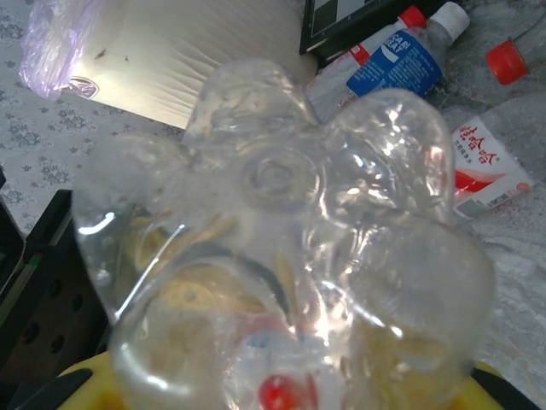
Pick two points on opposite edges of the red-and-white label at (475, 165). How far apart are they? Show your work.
Real size ≈ 6.1 cm
Edge pixels: (453, 130), (499, 203)
Size in pixels = √((499 - 453)² + (203 - 130)²) = 86 px
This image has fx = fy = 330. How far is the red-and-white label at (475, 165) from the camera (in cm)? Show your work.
Distance = focal length · real size / size in pixels = 330 · 6.1 / 86 = 23.4 cm
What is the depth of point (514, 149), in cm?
21.8
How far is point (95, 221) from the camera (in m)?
0.130
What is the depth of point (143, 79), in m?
0.354
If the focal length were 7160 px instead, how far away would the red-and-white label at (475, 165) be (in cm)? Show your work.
Distance = focal length · real size / size in pixels = 7160 · 6.1 / 86 = 507.9 cm
